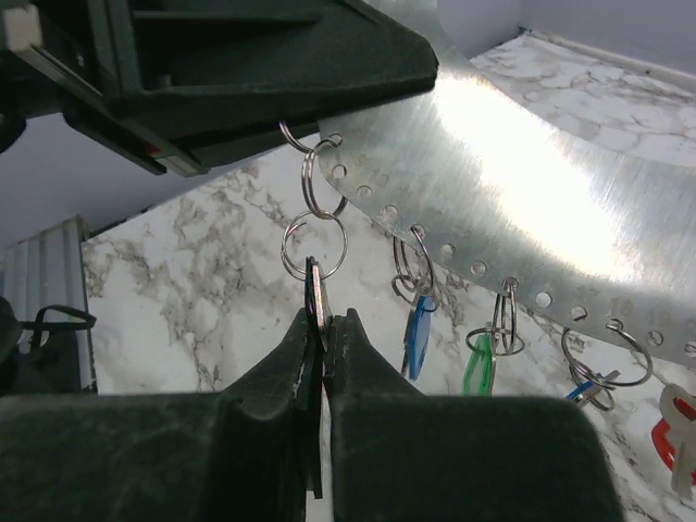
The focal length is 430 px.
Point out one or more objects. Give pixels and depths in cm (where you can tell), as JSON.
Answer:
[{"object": "red key", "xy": [671, 442]}, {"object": "blue key", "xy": [414, 337]}, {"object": "green key", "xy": [477, 364]}, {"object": "black key", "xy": [314, 285], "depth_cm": 12.0}, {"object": "band", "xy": [510, 184]}]

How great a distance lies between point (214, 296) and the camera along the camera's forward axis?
420 mm

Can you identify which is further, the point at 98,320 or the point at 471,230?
the point at 98,320

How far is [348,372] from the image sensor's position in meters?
0.088

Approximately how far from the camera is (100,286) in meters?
0.464

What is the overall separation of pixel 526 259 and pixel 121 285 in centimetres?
45.3

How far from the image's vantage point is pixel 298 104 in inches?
4.57

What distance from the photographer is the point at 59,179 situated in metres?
0.524

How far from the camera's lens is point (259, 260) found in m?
0.440

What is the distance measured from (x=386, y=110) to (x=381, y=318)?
0.257m

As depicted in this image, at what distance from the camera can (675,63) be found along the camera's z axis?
525 mm

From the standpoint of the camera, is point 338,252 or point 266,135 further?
point 338,252

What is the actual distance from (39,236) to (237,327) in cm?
35.5

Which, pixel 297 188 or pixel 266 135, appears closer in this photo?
pixel 266 135

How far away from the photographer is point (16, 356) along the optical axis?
334mm

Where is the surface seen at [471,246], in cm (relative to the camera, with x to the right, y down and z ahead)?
(3.4, -0.5, 12.0)

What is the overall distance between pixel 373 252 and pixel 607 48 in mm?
481

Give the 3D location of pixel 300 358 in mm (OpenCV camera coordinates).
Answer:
(-11, 21, 97)
